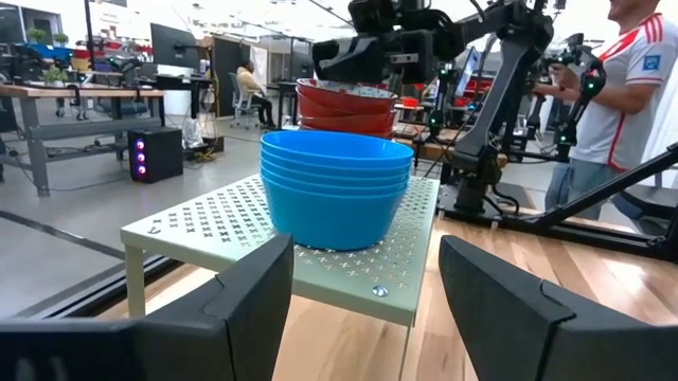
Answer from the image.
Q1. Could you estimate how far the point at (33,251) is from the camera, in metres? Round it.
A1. 2.11 m.

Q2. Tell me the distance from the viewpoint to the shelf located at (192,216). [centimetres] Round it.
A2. 29 cm.

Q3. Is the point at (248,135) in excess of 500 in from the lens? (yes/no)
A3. No.

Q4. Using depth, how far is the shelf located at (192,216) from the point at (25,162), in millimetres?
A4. 3932 mm.

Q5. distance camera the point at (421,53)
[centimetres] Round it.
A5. 42 cm.

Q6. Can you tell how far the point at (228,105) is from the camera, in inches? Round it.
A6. 209 in.

